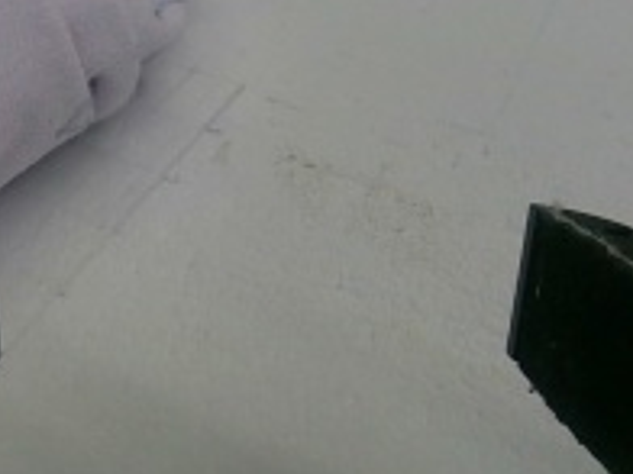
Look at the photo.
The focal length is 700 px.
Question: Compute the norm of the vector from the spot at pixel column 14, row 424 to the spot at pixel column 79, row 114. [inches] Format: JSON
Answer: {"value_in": 3.4}

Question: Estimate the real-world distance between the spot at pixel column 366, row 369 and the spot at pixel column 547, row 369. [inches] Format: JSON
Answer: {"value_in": 2.5}

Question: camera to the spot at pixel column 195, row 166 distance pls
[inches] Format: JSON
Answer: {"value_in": 8.0}

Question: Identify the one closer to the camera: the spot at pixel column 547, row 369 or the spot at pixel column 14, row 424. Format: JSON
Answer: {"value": "spot at pixel column 547, row 369"}

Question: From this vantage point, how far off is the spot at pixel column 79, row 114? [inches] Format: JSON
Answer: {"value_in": 7.3}

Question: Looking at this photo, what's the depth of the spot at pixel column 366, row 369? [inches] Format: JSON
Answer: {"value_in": 6.4}

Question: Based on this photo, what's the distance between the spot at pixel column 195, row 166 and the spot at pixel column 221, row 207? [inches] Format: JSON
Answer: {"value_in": 0.7}

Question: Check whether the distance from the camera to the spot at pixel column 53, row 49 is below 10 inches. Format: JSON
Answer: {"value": true}

